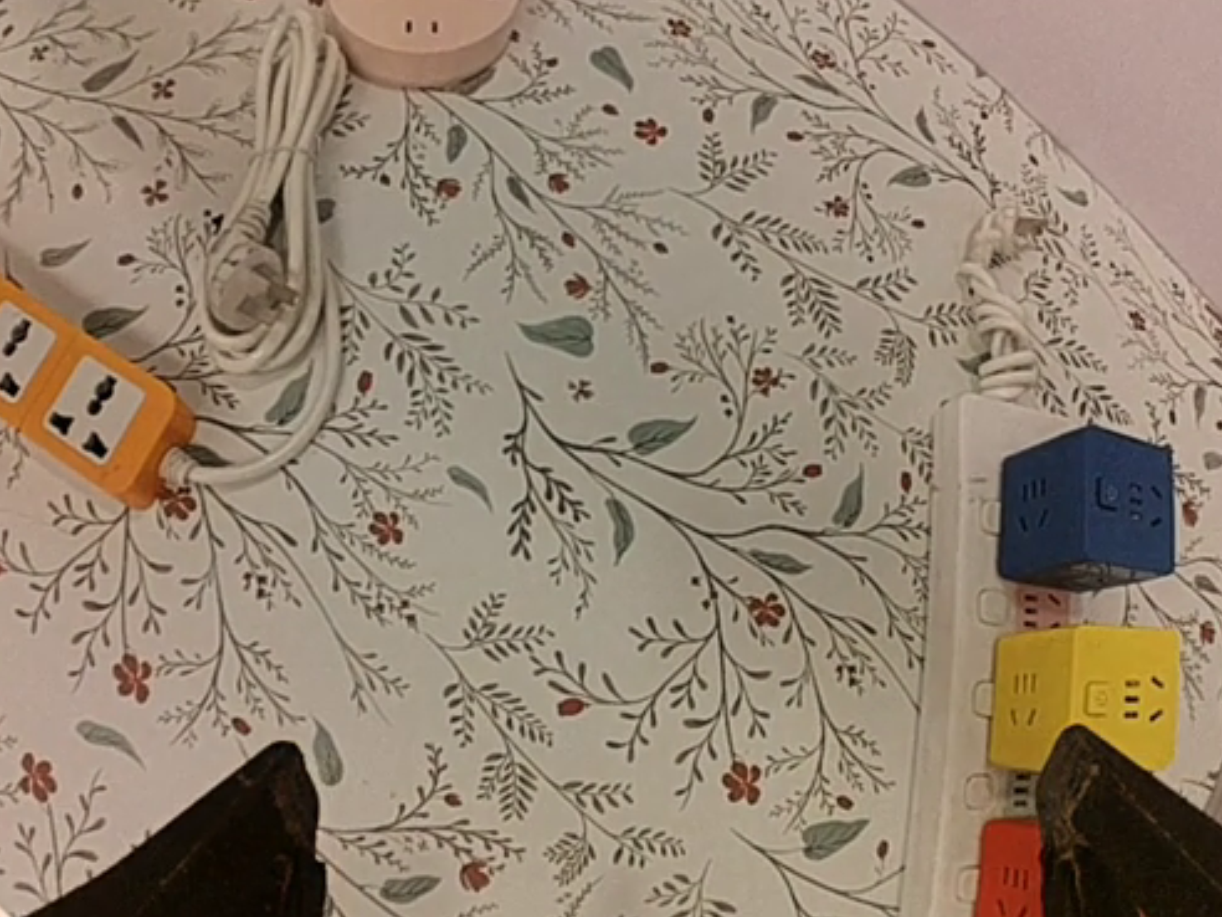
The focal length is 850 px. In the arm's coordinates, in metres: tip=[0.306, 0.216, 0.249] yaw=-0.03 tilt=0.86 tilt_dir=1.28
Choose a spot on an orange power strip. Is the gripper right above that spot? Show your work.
Orange power strip: pixel (58, 386)
Going straight down, the gripper lands at: (501, 723)
Offset right in the picture: about -0.185 m
Offset up in the picture: about 0.112 m
Picture right, in the arm's axes = (cos(yaw), sin(yaw)) = (cos(-0.03), sin(-0.03)) = (1.000, -0.030)
Picture up, in the arm's axes = (-sin(yaw), cos(yaw)) = (0.030, 1.000)
Move = offset right * picture right + offset up * picture up = -0.185 * (1.000, -0.030) + 0.112 * (0.030, 1.000) = (-0.182, 0.118) m
Target = tip + move = (0.306, 0.216) + (-0.182, 0.118) = (0.124, 0.334) m
Length of the move = sqrt((-0.182)^2 + 0.118^2) = 0.217 m
Lined up (within 0.02 m)? 0.217 >= 0.02, so no
